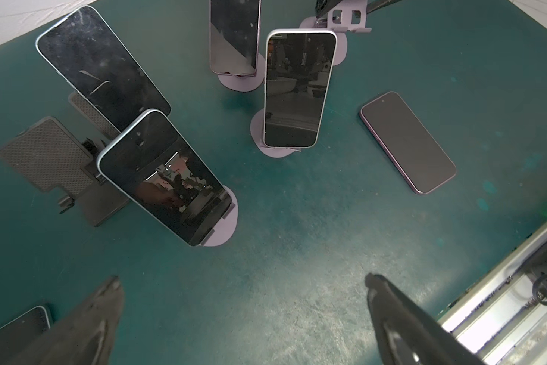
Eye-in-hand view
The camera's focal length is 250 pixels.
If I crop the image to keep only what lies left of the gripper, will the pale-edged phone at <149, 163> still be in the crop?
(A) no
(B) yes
(B)
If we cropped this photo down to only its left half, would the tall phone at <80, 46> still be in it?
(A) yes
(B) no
(A)
